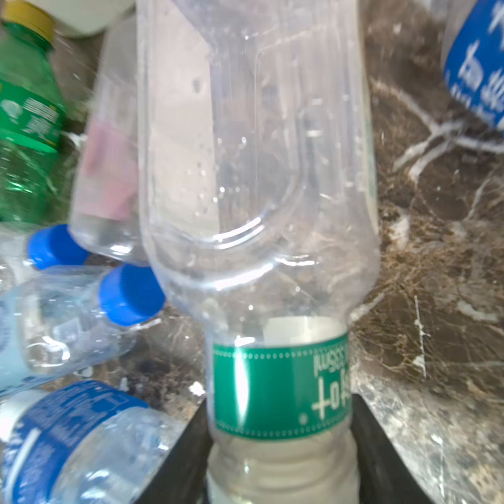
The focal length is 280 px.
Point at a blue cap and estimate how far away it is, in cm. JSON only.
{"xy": [132, 296], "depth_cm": 15.0}
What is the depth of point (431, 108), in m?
0.139
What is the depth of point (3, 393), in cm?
17.1
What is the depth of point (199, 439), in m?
0.073
